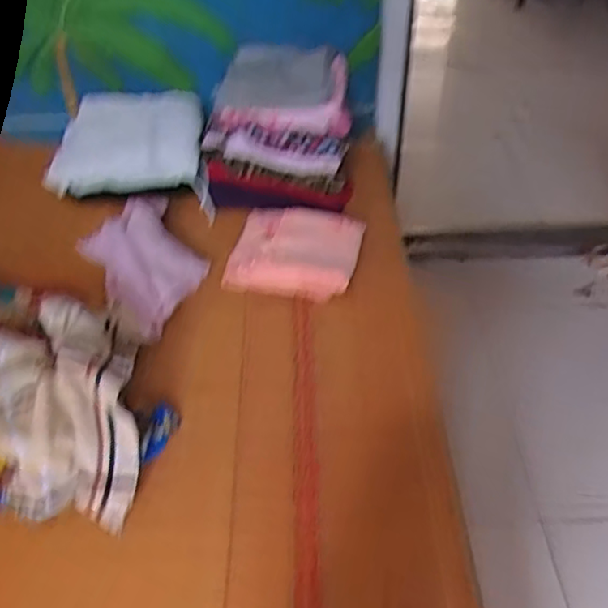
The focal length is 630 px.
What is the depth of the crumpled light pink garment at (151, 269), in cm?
94.0
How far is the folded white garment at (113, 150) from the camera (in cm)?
106.0
